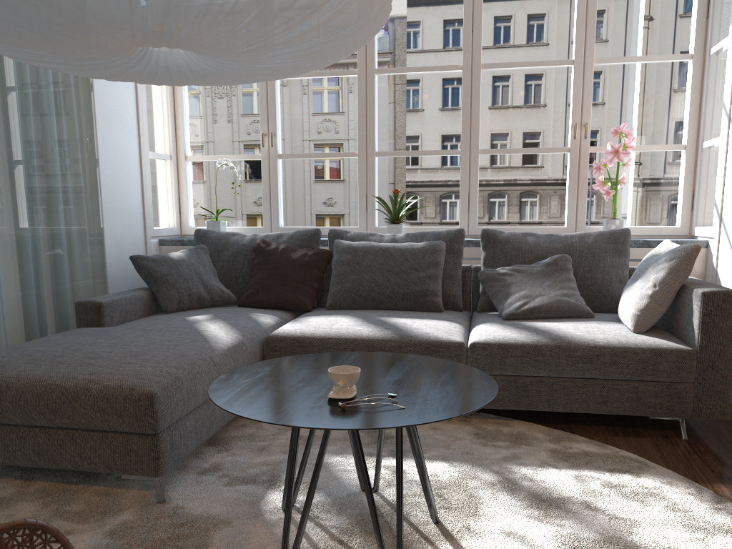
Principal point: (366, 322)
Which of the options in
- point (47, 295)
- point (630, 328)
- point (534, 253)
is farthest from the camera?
point (534, 253)

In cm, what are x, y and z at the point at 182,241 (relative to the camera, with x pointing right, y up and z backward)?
(-124, 55, -428)

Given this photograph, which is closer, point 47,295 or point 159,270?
point 47,295

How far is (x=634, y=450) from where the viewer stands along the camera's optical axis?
260 centimetres

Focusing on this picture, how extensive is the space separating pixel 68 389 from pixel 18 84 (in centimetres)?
173

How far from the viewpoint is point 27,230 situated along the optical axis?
3.07m

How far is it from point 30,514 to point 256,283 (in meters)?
1.87

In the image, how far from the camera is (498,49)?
5450cm

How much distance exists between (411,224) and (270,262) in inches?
2245

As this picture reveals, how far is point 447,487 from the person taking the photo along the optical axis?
2241mm

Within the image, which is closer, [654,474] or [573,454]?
[654,474]

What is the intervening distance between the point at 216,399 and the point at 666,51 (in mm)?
54717

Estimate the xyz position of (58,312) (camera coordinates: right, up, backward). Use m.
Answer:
(-1.61, 0.05, -3.32)

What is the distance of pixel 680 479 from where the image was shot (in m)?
2.30

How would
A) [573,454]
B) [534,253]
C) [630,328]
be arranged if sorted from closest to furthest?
[573,454]
[630,328]
[534,253]

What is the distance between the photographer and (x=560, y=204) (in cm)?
5433

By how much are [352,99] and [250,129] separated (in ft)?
34.6

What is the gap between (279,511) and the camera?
6.77 feet

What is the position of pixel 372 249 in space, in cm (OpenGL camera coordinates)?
(4, 41, -360)

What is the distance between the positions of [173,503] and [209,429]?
1.26ft

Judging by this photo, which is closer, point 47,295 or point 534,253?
point 47,295

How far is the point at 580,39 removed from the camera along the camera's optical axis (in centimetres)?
391

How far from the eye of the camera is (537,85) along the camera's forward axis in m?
53.8
